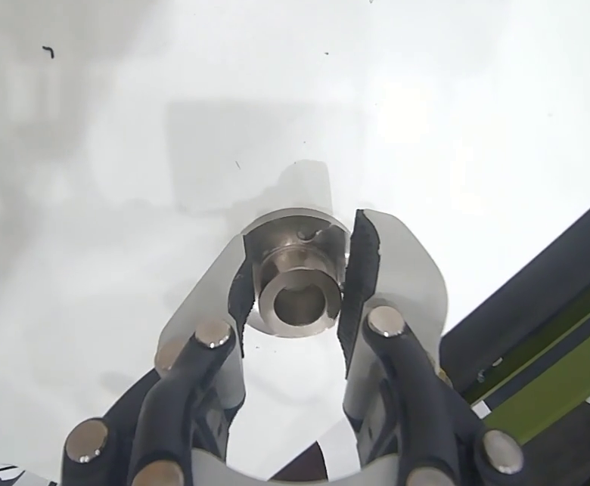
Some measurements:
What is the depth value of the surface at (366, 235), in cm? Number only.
10.8
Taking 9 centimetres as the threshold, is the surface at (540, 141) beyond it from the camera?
Yes
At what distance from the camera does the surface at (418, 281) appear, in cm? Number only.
9.3
